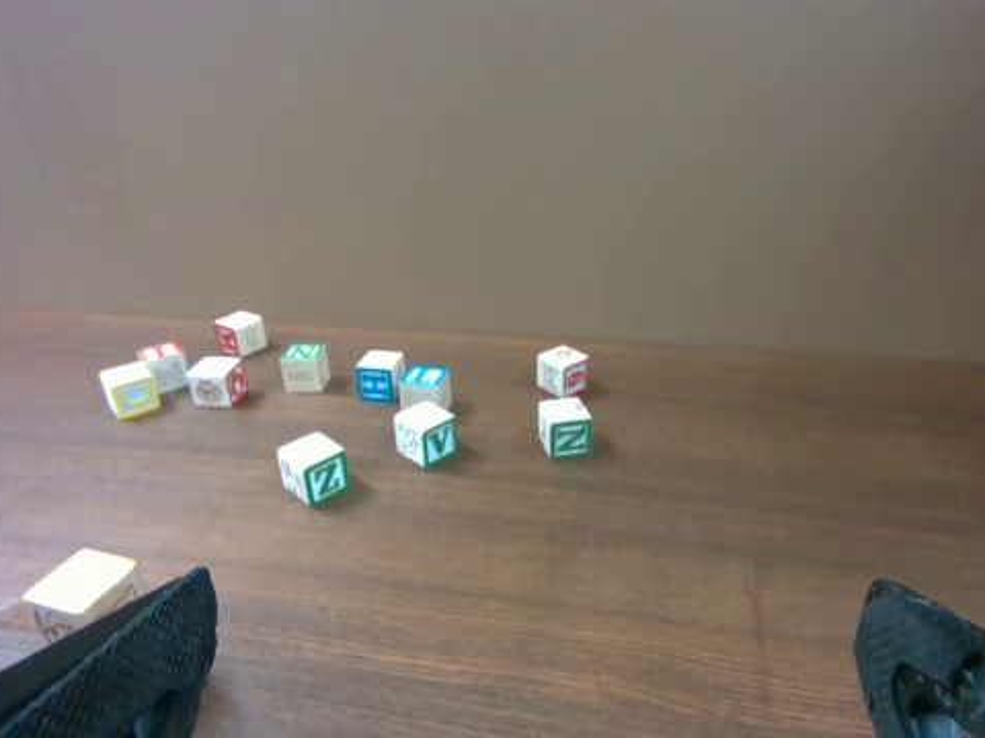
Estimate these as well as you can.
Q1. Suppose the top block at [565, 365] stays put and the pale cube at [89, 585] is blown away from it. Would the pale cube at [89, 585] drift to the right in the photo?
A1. no

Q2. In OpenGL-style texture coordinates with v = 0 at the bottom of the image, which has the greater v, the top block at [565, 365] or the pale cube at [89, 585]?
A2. the top block

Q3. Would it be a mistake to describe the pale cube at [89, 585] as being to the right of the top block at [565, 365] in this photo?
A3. yes

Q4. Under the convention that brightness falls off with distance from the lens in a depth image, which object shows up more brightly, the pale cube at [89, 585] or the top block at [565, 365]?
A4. the pale cube

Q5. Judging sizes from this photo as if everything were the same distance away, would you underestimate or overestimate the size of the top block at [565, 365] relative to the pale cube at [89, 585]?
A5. underestimate

